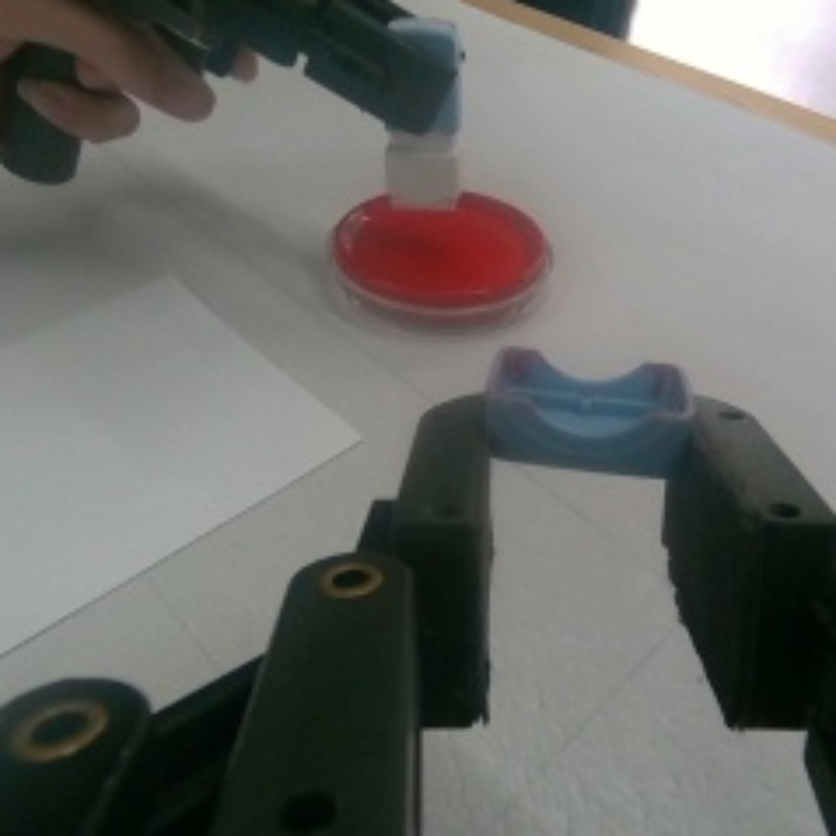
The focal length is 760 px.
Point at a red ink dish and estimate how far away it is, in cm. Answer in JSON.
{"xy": [445, 267], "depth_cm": 26.1}
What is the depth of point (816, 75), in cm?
157.4
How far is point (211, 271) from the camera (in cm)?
27.0
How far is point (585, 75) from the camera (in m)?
0.448
